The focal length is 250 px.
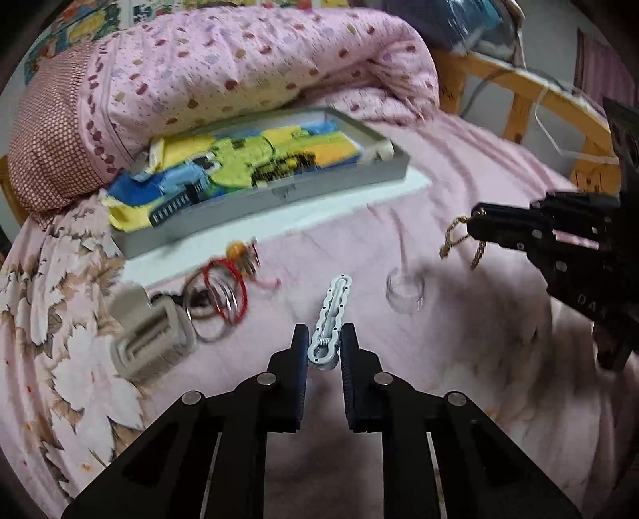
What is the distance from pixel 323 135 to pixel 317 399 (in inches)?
15.32

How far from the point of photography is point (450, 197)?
0.264 metres

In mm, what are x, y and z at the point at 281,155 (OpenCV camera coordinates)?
(-56, -163, 322)

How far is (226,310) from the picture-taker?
16.6cm

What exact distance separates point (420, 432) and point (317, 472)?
0.281ft

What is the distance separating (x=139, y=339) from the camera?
129 millimetres

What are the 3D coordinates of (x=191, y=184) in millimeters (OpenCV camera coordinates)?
(-119, -78, 195)

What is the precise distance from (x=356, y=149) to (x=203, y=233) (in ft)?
0.834

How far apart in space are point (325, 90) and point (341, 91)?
3.2 centimetres

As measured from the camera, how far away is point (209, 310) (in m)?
0.165

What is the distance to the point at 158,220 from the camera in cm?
17.2

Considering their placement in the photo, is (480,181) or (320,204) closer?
(320,204)

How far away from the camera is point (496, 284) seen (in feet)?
0.592

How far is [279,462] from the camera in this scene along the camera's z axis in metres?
0.102

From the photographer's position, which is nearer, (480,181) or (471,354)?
(471,354)

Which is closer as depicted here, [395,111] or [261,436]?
[261,436]

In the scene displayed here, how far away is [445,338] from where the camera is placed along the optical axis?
0.503 feet
